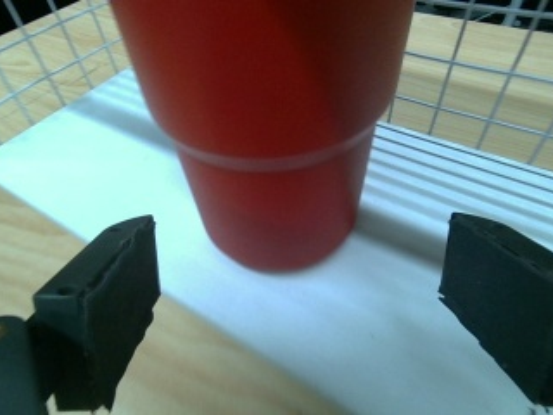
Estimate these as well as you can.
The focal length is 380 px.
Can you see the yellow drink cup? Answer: No.
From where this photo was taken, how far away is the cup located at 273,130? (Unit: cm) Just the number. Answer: 10.6
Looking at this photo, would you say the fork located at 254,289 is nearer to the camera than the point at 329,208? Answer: No fork in view.
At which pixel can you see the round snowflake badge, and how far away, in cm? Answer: Not found.
